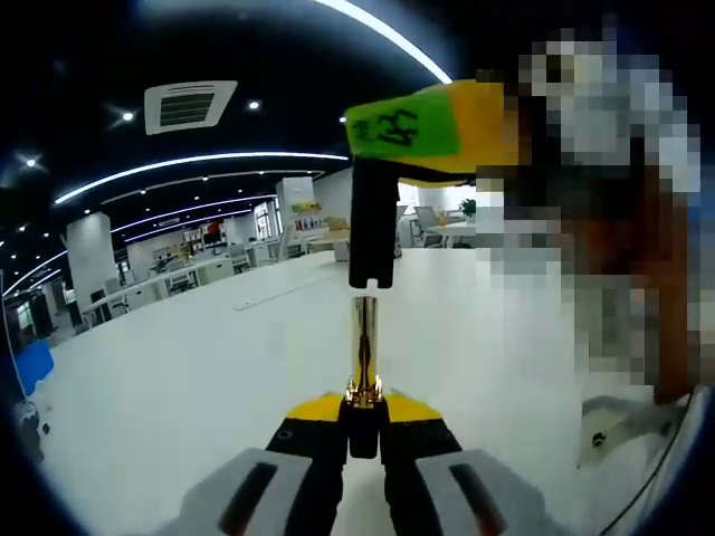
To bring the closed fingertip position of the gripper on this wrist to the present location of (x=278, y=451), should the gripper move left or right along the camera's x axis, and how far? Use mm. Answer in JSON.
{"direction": "left", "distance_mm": 25}

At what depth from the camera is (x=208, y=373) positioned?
0.236 metres

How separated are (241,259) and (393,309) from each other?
223.84 inches

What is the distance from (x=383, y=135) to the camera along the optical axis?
0.172 ft

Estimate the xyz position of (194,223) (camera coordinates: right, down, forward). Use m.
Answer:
(-4.819, -1.719, 5.379)

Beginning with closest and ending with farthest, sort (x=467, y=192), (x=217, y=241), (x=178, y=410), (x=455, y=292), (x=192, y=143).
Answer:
(x=178, y=410), (x=455, y=292), (x=192, y=143), (x=467, y=192), (x=217, y=241)

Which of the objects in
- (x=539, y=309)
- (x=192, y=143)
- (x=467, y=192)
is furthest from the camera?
(x=467, y=192)

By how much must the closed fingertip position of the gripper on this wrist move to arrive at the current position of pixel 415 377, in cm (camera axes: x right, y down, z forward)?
(5.2, 3.7, 7.9)

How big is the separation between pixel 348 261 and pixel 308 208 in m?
4.007

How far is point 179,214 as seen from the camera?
16.720ft

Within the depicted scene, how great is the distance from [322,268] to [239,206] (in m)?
6.004

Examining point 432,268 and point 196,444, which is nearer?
point 196,444

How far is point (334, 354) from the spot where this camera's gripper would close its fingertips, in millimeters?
146

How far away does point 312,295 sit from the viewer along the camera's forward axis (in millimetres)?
506

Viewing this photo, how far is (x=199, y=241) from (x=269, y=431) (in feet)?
23.115

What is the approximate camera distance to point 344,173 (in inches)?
221.10

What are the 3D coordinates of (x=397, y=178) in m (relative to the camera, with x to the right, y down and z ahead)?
(0.011, -0.034, 0.069)

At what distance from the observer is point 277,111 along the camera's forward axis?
2603 mm

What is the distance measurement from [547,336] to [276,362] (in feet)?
1.071

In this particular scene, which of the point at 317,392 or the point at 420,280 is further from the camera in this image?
the point at 420,280

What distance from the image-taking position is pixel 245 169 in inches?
173.12

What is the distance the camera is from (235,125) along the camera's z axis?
2564 millimetres

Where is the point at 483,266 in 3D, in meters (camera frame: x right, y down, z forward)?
(0.306, -0.044, 0.540)

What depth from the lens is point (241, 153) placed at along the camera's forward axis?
3.334 meters

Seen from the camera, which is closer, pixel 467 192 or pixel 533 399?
pixel 533 399

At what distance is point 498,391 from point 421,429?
132 millimetres

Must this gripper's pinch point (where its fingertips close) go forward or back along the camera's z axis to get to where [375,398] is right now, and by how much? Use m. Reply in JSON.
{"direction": "back", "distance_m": 0.031}
